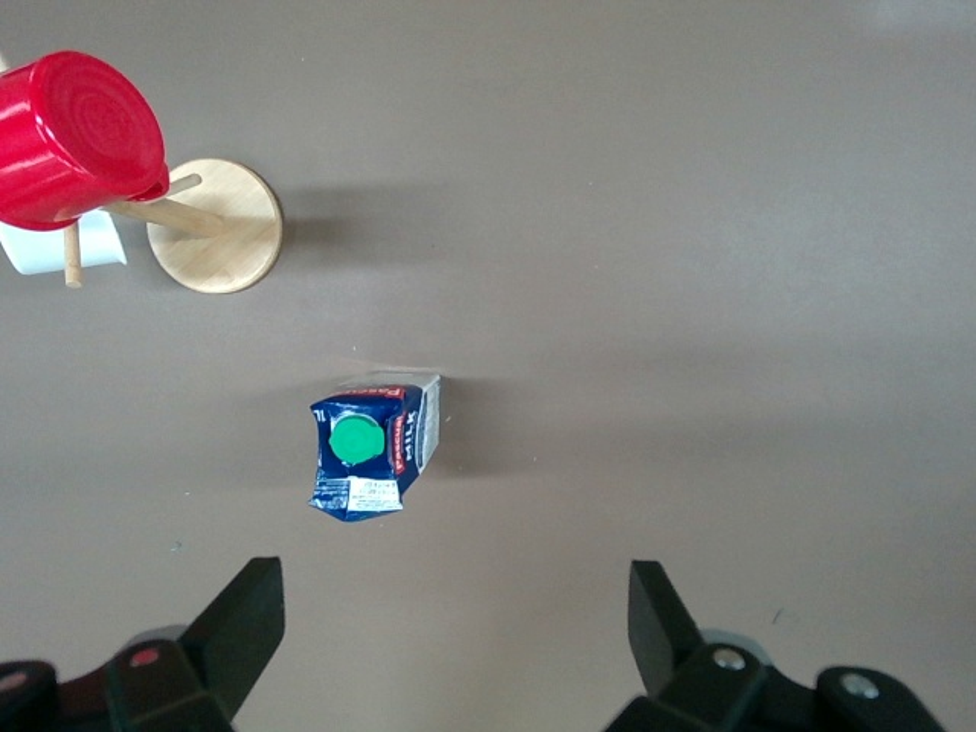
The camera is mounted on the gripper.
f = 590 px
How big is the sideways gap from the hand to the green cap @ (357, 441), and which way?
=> Left by 3.1 inches
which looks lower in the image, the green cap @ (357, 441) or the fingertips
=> The fingertips
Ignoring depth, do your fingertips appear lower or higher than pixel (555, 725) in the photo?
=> Higher
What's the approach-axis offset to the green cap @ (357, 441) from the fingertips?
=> 8.9 inches
